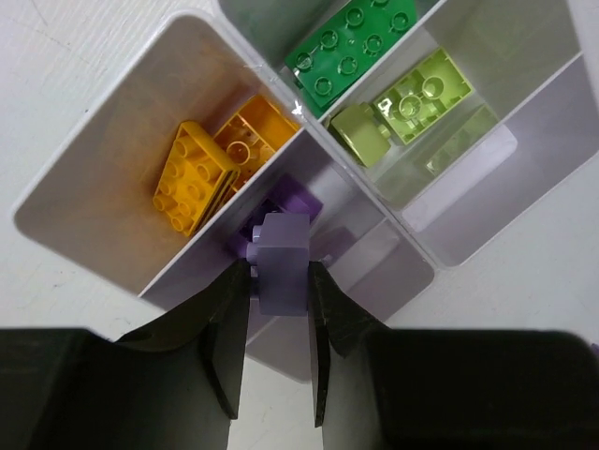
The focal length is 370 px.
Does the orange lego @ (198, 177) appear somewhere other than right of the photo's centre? yes
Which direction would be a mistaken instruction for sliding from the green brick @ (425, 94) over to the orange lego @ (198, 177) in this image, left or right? right
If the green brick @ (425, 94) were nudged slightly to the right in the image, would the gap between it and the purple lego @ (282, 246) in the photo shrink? no
